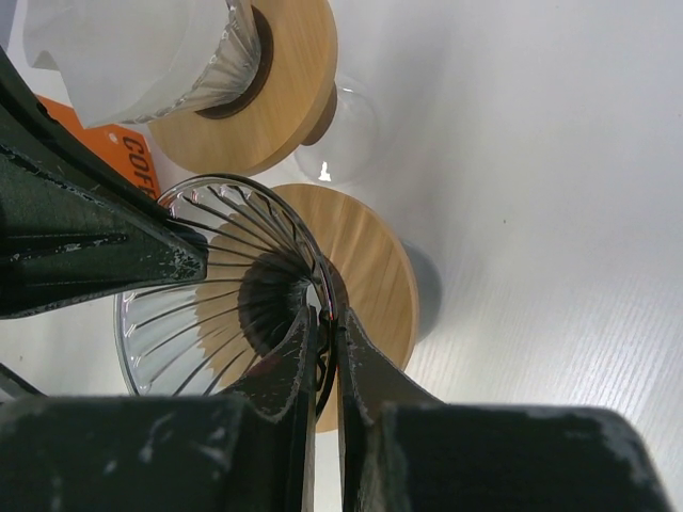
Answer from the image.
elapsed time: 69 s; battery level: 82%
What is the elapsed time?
69 s
Find the depth of the white coffee filter at column 117, row 43. Use a full sentence.
The image puts the white coffee filter at column 117, row 43 at a depth of 14.4 cm.
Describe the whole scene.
A dark gripper reaches over a pale tabletop and is at the rim of a clear ribbed glass dripper on a round wooden base. Above it is another round wooden piece with a ribbed glass dripper holding a white paper filter. An orange item with dark lettering is partly visible on the left.
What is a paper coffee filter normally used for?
It holds coffee grounds while letting brewed coffee drip through.
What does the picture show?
A dark gripper is at a clear ribbed glass cone on a round wooden base, with a similar wooden piece holding a white paper filter nearby.
